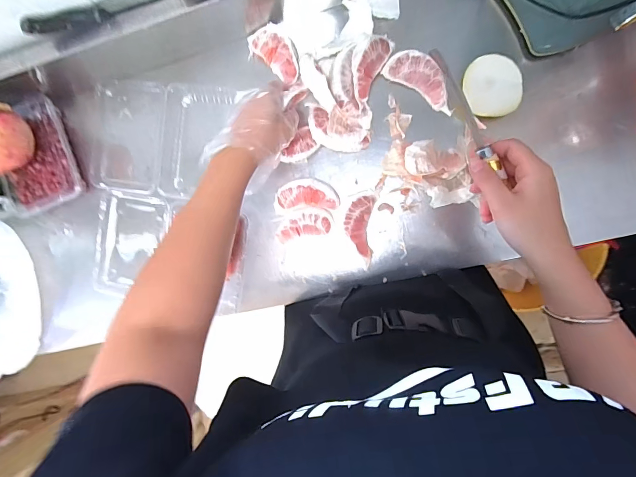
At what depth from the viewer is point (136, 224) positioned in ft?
1.967

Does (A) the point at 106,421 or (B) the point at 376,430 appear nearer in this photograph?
(B) the point at 376,430

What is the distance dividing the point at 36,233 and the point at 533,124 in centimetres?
82.1

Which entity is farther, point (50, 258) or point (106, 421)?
point (50, 258)

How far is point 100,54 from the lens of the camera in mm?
586

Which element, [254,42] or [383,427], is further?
[254,42]

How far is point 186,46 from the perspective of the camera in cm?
64.1

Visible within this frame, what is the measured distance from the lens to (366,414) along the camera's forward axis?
201mm

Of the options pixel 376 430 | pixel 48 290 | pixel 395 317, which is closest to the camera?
pixel 376 430

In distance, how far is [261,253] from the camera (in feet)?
1.832

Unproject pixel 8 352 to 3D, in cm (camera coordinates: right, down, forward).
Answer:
(-55.3, 20.4, 62.7)

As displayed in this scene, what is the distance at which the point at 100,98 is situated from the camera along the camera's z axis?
57.5 cm

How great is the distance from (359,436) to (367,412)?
0.066 ft

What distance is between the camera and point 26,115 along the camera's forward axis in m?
0.543

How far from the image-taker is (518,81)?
1.537ft

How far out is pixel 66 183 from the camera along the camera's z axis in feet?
1.851

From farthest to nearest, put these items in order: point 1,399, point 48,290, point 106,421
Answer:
point 1,399 → point 48,290 → point 106,421

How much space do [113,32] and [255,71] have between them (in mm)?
275

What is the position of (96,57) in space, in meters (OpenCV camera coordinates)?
(-0.370, -0.303, 0.587)

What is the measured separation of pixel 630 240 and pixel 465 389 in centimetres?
127.3

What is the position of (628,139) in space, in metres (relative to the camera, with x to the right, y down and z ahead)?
(0.429, -0.137, 0.484)

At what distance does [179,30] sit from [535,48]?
1.877 ft

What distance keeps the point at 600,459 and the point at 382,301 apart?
0.236 metres
